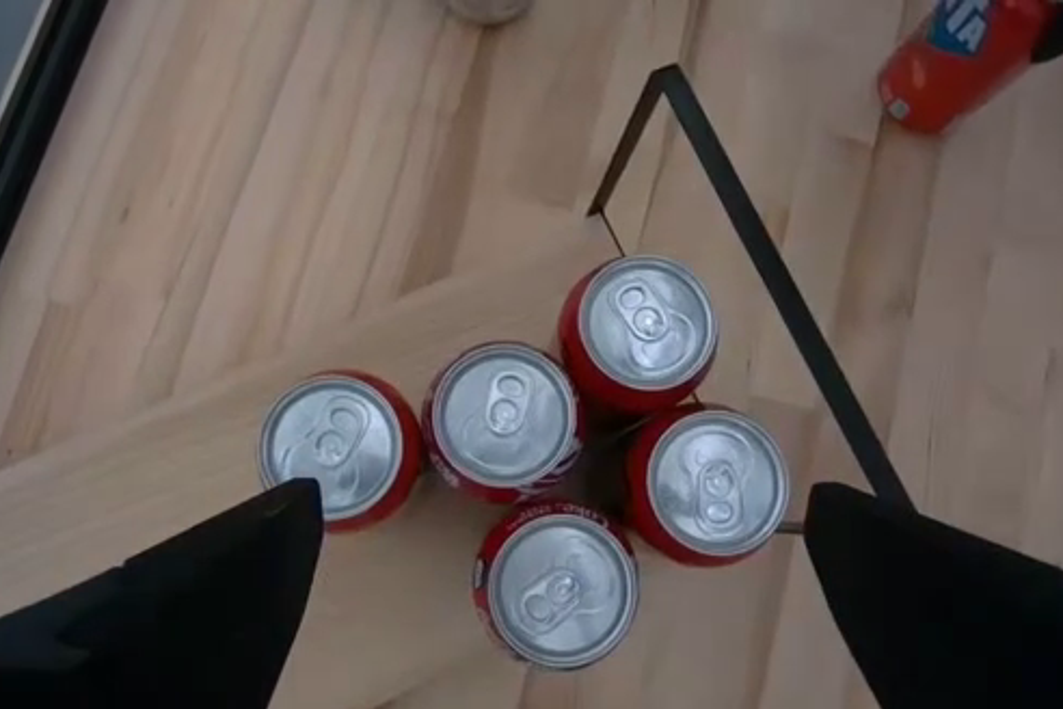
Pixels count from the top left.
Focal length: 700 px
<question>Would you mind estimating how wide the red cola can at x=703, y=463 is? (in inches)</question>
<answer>2.4 inches</answer>
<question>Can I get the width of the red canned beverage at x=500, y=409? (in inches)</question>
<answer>2.4 inches</answer>
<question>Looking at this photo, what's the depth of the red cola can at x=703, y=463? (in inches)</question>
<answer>10.4 inches</answer>
